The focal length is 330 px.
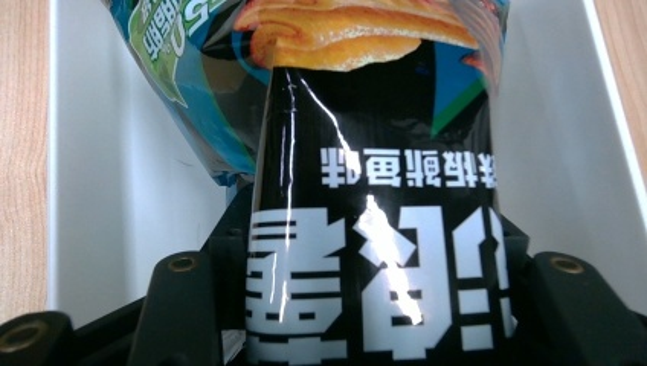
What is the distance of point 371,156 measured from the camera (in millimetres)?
62

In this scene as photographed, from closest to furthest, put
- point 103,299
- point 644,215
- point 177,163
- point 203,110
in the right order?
point 203,110
point 644,215
point 103,299
point 177,163

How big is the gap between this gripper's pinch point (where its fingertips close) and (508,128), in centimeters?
10.2

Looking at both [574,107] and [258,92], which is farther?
[574,107]

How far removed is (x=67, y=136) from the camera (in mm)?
131

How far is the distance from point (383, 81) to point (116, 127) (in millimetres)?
140

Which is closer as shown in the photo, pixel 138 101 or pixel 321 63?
pixel 321 63

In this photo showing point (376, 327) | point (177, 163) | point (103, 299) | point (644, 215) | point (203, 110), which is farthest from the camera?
point (177, 163)

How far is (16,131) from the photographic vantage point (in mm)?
146

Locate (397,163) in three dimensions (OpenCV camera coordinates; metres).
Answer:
(0.014, -0.004, 0.062)

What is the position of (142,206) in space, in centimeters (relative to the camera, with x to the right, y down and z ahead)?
(-8.3, 1.1, 15.1)

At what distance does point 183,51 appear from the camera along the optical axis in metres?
0.074

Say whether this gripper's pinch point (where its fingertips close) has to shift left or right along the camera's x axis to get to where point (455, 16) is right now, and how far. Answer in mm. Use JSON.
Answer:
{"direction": "right", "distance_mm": 18}

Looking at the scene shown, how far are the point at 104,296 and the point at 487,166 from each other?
152 mm

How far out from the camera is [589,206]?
130mm

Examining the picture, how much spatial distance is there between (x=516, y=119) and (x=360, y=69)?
0.129 m

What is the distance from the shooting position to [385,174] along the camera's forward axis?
0.062 m

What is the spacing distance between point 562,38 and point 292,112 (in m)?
0.135

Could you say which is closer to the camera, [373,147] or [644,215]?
[373,147]

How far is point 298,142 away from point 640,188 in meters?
0.128

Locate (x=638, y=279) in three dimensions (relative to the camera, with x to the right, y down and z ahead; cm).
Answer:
(11.1, 3.4, 11.7)

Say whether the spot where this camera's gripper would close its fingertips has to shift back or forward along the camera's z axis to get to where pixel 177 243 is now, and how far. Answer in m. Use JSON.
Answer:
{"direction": "forward", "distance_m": 0.039}

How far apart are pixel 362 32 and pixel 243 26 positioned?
0.023m

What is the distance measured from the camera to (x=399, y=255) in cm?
6.1

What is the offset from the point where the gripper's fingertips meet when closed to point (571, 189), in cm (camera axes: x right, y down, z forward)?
(9.4, -0.4, 2.4)

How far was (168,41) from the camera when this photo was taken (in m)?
0.077

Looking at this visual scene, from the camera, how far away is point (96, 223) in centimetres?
13.8
